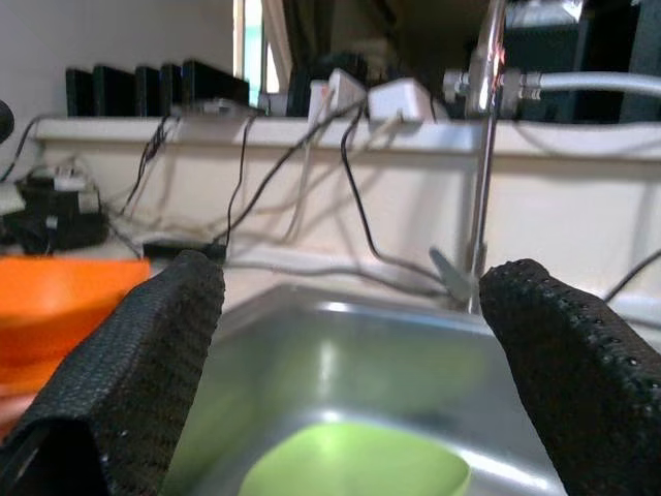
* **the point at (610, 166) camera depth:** 492 mm
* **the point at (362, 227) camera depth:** 626 mm
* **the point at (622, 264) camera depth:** 501 mm
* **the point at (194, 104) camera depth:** 625 mm
